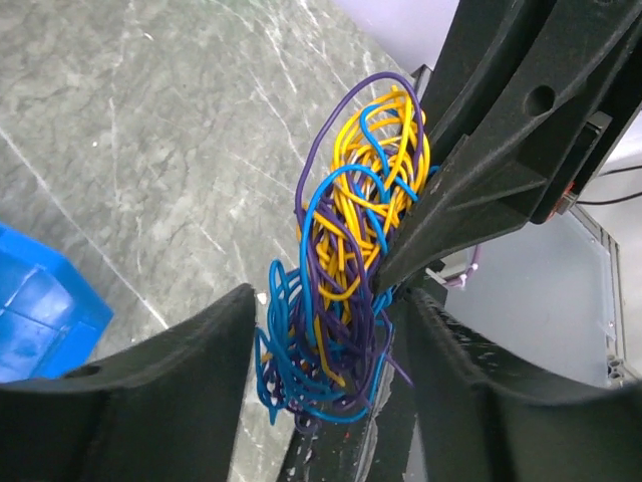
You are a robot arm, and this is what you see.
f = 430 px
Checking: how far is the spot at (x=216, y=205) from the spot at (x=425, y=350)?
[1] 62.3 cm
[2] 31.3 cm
[2] 31.3 cm
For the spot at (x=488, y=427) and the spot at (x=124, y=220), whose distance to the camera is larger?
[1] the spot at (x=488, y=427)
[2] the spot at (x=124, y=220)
[2] the spot at (x=124, y=220)
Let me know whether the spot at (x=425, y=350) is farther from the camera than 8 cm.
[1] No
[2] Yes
[2] Yes
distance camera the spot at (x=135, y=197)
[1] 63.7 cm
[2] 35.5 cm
[2] 35.5 cm
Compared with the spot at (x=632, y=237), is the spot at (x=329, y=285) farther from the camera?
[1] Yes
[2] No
[2] No
